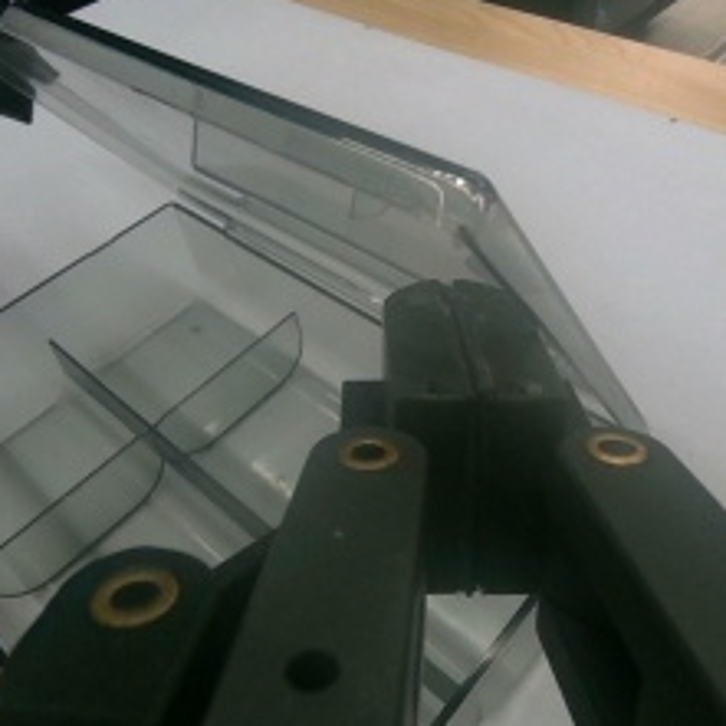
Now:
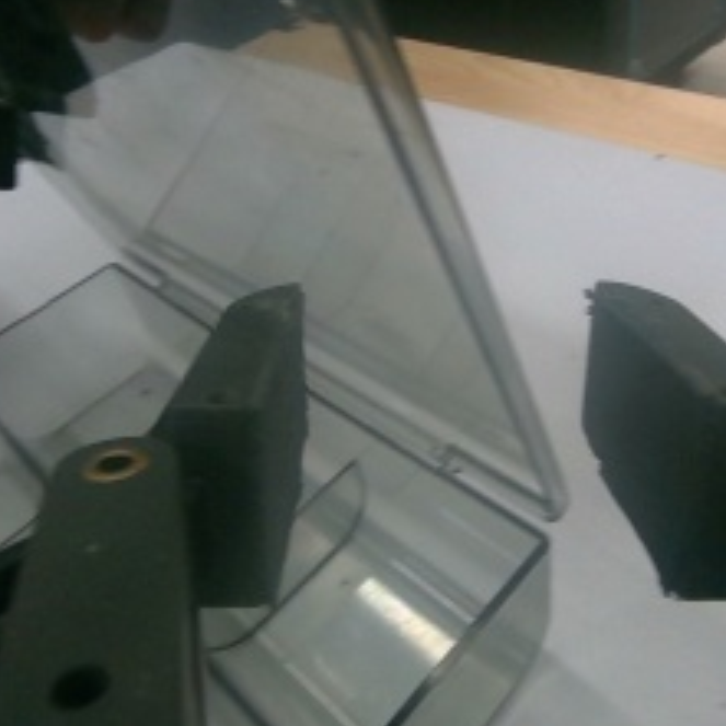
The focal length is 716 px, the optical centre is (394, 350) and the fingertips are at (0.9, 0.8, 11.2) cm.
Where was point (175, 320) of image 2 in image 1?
[242, 259]
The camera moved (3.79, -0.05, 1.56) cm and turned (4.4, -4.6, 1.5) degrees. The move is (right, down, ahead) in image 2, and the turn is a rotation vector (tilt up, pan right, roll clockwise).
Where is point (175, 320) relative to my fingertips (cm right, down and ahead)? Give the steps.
In image 1: (242, 259)
Lens distortion: small
Corrected for the turn = (242, 259) rotated by (-4.4, 4.6, -1.5) degrees = (300, 318)
Parallax in x = 300 − 175 = 125 px
Pixels from centre = 300 − 394 = -94 px
Depth = (focal length × move right − pixels from centre × move ahead) ÷ parallax = (716 × 3.79 − (-94) × 1.56) ÷ 125 = (2713.64 − (-146.64)) ÷ 125 = 2860.28 ÷ 125 = 22.9 cm
Right of the camera = (x − centre x) × depth ÷ focal length = (175 − 394) × 22.9 ÷ 716 = -7.0 cm
Down from the camera = (y − centre y) × depth ÷ focal length = (320 − 350) × 22.9 ÷ 716 = -1.0 cm
From the fingertips = (right, down, depth) − fingertips = (-7.0, -1.0, 22.9) − (0.9, 0.8, 11.2) = (-7.9, -1.8, 11.7) cm
Between the fingers? no
